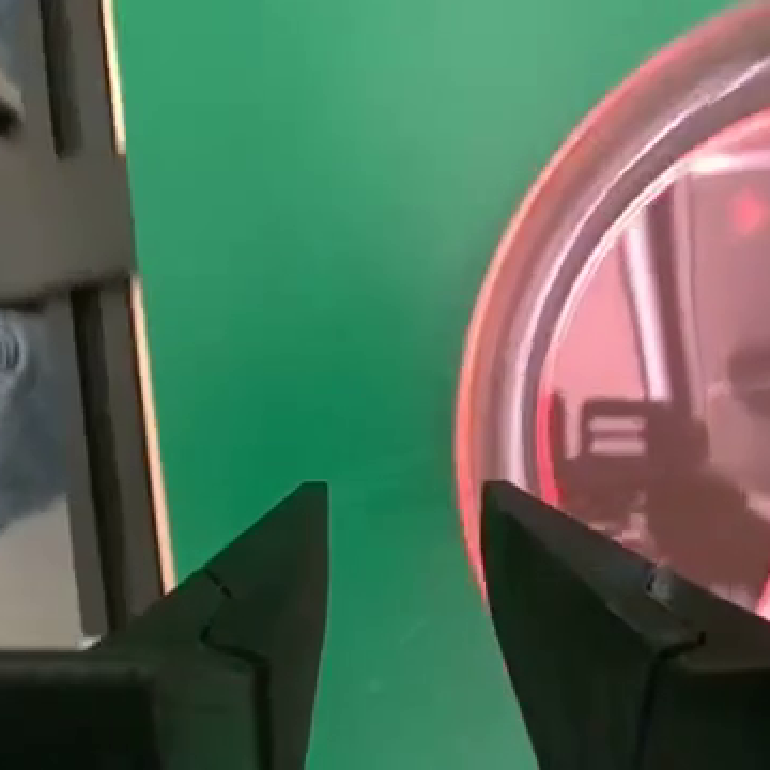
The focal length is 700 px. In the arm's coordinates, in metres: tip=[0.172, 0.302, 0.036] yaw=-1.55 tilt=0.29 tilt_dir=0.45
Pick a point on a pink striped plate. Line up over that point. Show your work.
Pink striped plate: pixel (760, 366)
Going straight down, the gripper lands at: (409, 456)
Gap right in the picture: about 0.070 m
Gap up in the picture: about 0.021 m
Picture right, in the arm's axes = (cos(yaw), sin(yaw)) = (cos(-1.55), sin(-1.55)) = (0.021, -1.000)
Picture up, in the arm's axes = (-sin(yaw), cos(yaw)) = (1.000, 0.021)
Move = gap right * picture right + gap up * picture up = 0.070 * (0.021, -1.000) + 0.021 * (1.000, 0.021) = (0.022, -0.070) m
Goal = tip + move = (0.172, 0.302) + (0.022, -0.070) = (0.194, 0.232) m
Distance to move = sqrt(0.022^2 + (-0.070)^2) = 0.073 m
Lined up before moving (within 0.02 m)? 0.073 >= 0.02, so no
